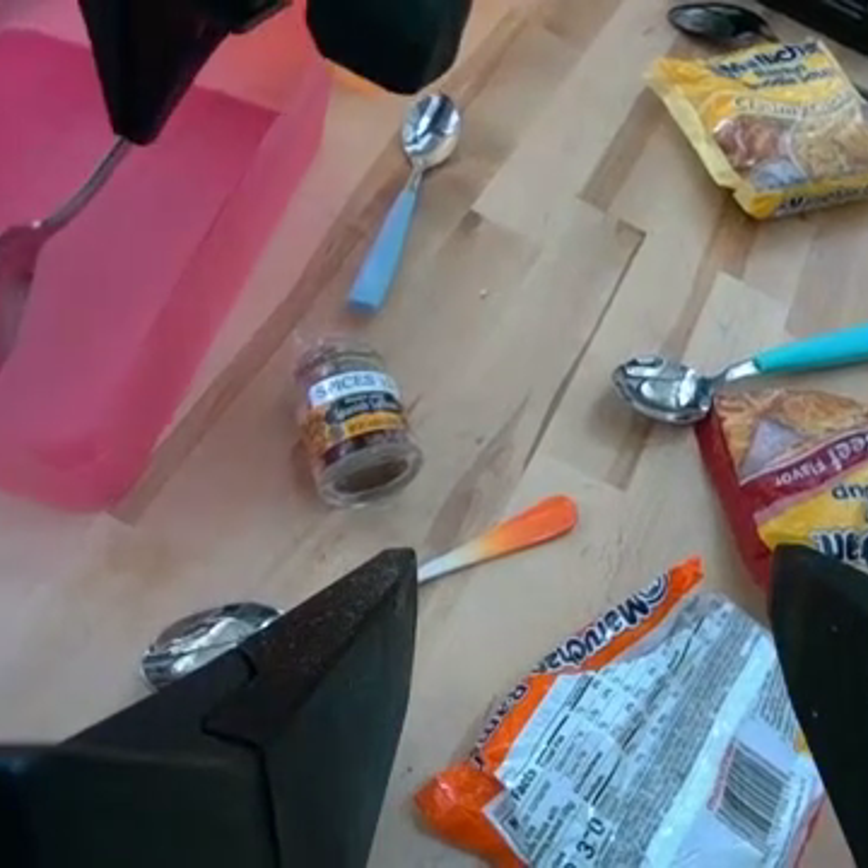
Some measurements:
If the camera image is displayed rotated a half-turn, which side, left or right, would the spice jar be on relative to the packet near (842, 478)?

Right

If I'm looking into the lens and want the spice jar moved next to the packet near (842, 478), do I move it to my right or left?

Left

